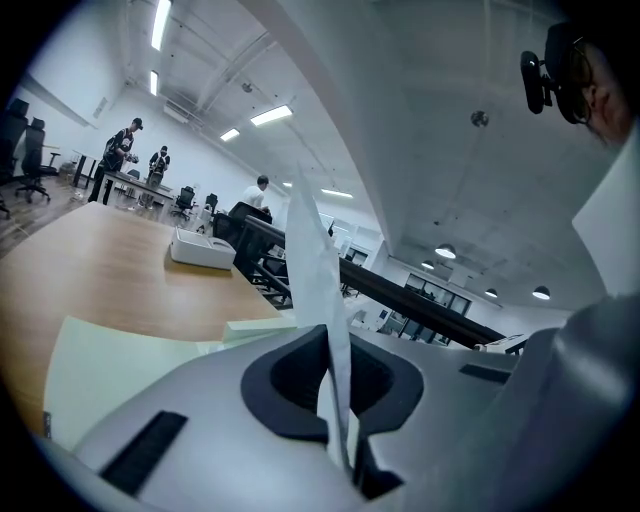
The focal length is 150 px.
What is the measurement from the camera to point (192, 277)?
0.411 meters

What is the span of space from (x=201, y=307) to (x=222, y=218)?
84.2 centimetres

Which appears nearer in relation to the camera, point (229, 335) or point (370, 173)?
point (229, 335)

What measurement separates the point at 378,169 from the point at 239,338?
2216 millimetres

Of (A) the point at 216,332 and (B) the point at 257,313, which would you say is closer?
(A) the point at 216,332

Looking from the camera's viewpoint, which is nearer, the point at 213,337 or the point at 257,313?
the point at 213,337

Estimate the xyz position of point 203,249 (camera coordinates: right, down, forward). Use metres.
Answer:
(-0.446, -0.018, 0.492)

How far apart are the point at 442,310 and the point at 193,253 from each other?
86.2 cm

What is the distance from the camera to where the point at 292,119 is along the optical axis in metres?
2.427

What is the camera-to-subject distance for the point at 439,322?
0.366m

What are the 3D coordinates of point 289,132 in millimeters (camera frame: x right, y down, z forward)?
(-706, -2752, 2839)

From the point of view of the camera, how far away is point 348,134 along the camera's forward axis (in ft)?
4.100

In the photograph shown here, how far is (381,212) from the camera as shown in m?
2.871

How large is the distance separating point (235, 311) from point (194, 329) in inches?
5.64

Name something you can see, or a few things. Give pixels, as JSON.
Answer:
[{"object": "sheet", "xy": [312, 271]}]

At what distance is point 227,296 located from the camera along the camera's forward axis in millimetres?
439

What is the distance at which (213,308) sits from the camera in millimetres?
350

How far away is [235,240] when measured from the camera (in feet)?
3.234
